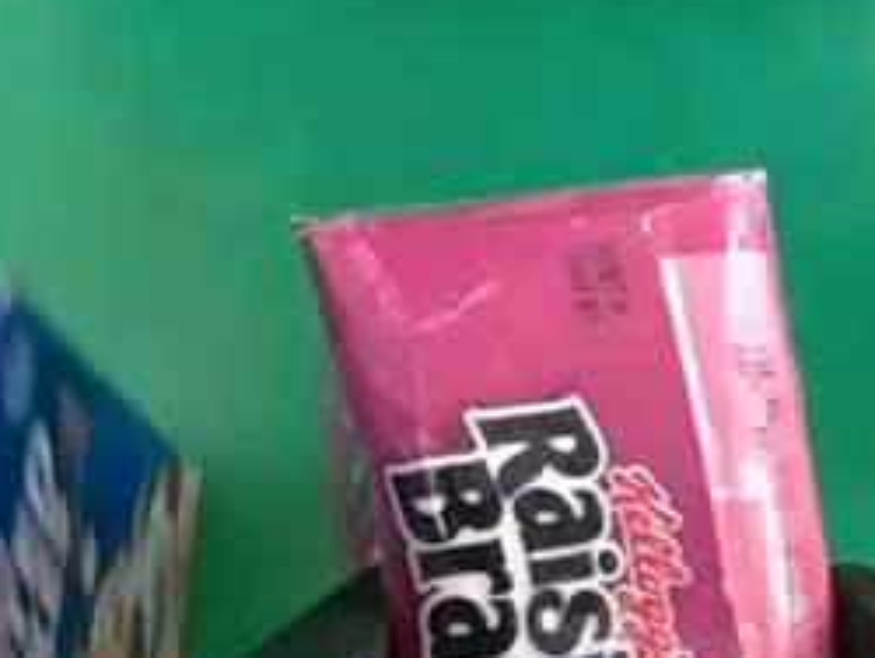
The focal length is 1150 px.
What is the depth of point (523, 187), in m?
0.237
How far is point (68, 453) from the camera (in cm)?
12.8
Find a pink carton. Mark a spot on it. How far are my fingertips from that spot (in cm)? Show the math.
Where the fingertips would meet: at (647, 632), depth ≈ 10.9 cm
Pink carton: at (561, 348), depth ≈ 9.4 cm
Forward = object depth − fingertip depth = 9.4 − 10.9 = -1.5 cm
Right of the fingertips ≈ -0.8 cm
Down from the fingertips ≈ -2.6 cm
Total distance = √(forward² + right² + down²) = √((-1.5)² + (-0.8)² + (-2.6)²) = 3.1 cm
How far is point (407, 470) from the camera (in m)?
0.091
